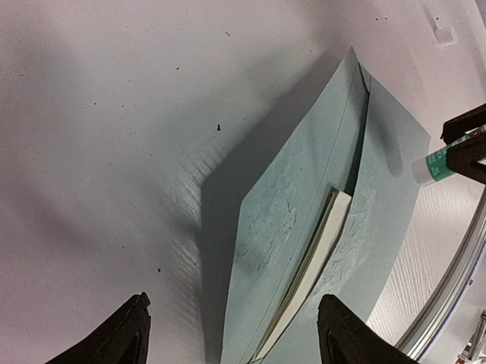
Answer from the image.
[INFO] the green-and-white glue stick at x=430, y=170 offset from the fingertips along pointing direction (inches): 2.6
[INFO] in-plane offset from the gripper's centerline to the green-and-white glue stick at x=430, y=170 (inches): 5.1 right; 1.3 up
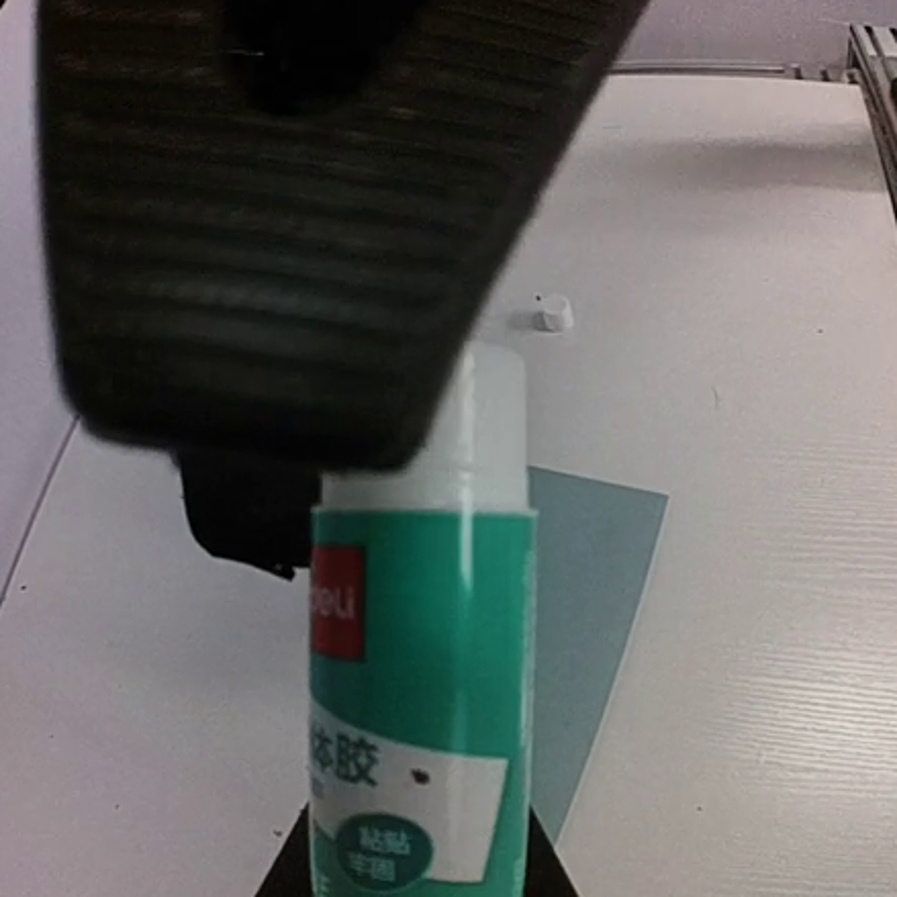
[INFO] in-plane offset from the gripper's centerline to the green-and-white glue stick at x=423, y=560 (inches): 0.0 right; 2.3 up
